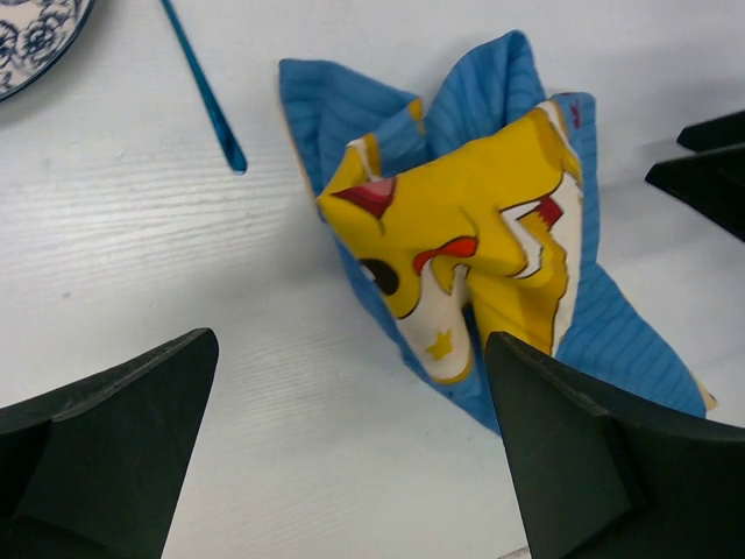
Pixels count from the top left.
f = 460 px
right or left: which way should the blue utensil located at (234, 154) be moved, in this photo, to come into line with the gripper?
right

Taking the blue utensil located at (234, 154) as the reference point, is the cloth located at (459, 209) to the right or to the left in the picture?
right

